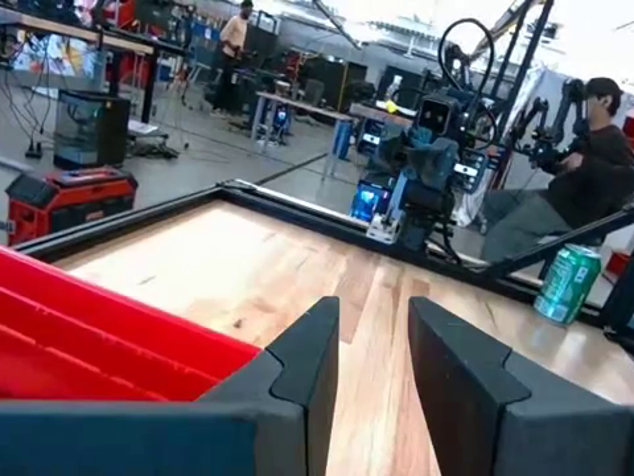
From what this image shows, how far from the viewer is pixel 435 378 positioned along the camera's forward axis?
3.33 inches

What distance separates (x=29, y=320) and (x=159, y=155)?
13.176 feet

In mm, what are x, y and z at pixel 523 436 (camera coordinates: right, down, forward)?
(27, 26, 54)

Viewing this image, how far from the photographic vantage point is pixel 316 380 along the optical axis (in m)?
0.06

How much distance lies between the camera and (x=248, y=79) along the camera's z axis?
4.92 m

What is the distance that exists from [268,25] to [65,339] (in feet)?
16.71

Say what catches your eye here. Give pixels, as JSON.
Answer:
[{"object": "person", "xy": [588, 146]}]

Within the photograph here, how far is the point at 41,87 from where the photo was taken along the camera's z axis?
380.0 cm

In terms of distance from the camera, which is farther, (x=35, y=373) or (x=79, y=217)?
(x=79, y=217)

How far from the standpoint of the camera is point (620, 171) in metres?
2.15

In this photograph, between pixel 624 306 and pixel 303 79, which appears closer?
pixel 624 306

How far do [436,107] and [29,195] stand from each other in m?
1.83

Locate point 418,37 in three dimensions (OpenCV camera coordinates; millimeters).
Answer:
(1075, -2125, 4488)

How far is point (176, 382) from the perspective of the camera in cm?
28.0

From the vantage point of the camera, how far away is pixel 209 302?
495 millimetres

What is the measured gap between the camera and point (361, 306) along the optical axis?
0.59m

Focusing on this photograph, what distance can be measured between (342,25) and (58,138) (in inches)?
117.78

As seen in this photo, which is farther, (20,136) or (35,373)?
(20,136)
